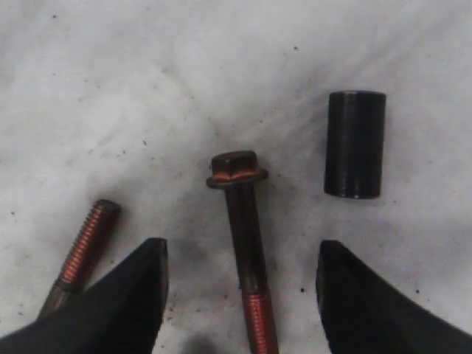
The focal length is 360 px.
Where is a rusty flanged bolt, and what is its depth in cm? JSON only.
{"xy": [245, 236], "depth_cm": 11.9}
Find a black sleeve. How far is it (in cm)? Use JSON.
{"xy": [354, 144], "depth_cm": 11.4}
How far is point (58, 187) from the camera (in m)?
0.125
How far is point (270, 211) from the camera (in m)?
0.129
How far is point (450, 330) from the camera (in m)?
0.070
